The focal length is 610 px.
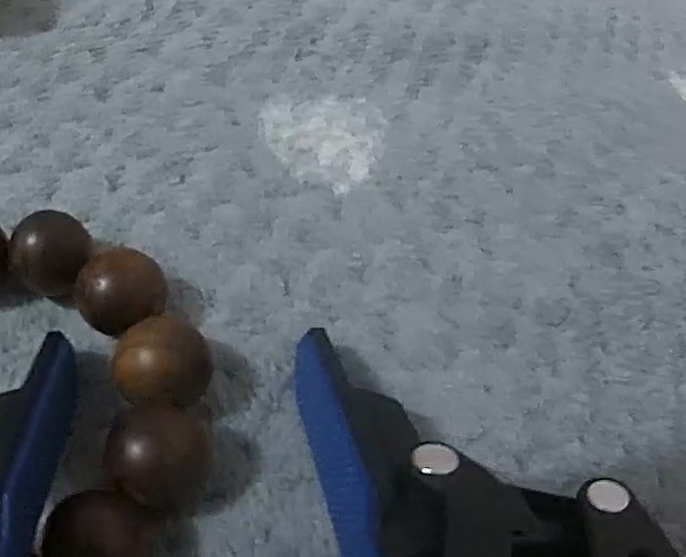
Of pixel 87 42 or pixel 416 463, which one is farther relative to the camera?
pixel 87 42

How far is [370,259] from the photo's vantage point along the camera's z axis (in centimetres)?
14.7

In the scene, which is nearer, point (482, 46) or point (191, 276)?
point (191, 276)

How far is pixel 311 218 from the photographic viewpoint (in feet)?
0.50

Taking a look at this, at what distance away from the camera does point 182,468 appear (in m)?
0.10

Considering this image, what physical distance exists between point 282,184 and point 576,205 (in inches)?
3.46

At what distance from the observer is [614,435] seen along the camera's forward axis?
131mm

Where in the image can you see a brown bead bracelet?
(4, 358)

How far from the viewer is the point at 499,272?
153 millimetres

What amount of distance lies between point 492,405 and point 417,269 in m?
0.04

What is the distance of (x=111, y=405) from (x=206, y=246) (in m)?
0.04

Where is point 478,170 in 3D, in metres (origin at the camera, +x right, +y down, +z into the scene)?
(0.040, -0.030, 0.173)

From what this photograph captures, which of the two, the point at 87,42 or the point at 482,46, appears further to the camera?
the point at 482,46

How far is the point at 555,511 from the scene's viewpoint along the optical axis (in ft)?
0.27

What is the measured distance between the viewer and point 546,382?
13.6 cm

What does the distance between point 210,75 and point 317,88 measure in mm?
33

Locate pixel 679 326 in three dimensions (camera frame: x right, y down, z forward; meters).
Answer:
(0.097, 0.017, 0.154)

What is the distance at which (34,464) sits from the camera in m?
0.08
